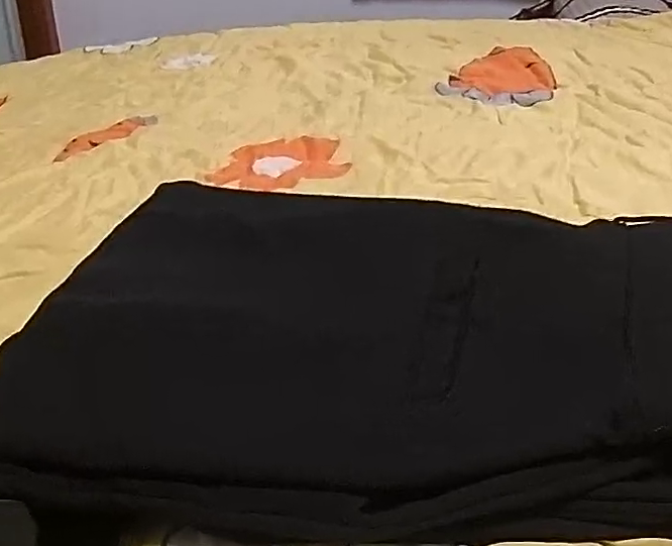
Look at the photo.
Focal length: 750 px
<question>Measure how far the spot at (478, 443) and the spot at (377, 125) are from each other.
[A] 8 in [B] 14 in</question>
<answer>[B] 14 in</answer>
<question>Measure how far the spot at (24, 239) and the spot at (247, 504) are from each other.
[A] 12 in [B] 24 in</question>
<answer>[A] 12 in</answer>
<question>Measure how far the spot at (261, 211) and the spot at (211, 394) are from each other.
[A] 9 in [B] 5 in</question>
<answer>[B] 5 in</answer>
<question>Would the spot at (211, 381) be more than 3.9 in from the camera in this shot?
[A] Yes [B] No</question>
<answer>[A] Yes</answer>
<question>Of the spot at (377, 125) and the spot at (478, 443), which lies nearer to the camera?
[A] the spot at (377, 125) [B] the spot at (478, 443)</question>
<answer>[B] the spot at (478, 443)</answer>
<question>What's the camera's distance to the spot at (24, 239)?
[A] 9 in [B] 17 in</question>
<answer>[B] 17 in</answer>
